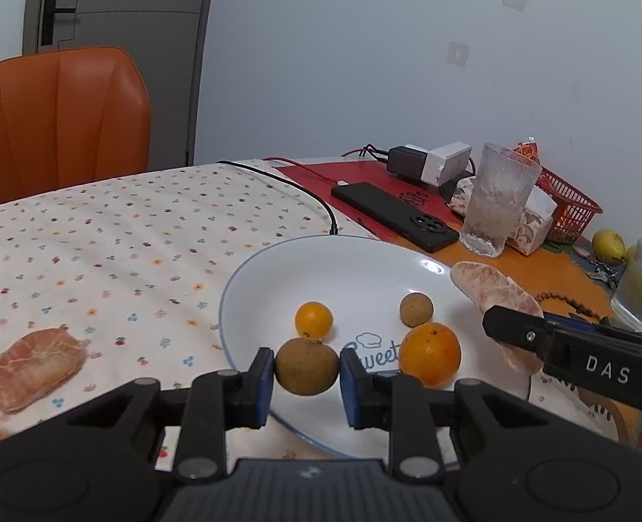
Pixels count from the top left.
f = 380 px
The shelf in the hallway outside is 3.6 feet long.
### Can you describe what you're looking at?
I see my black gripper in front of a table set with fruit on a dish, a phone, a glass, chargers and a red basket, with a chair and a door behind it.

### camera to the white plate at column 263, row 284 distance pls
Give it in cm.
Looks like 25.5 centimeters.

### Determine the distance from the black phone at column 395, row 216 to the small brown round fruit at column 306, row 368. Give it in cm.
approx 33.5 centimeters

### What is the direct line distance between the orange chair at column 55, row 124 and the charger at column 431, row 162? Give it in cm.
81.7 centimeters or so.

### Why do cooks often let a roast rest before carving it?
Resting helps the meat hold on to its juices when it is cut.

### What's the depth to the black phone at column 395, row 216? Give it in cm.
I'd say 44.7 centimeters.

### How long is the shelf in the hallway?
The hallway shelf is 3.6 feet long.

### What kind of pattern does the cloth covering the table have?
It has small, colorful motifs scattered over a pale background.

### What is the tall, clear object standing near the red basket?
It is a drinking glass.

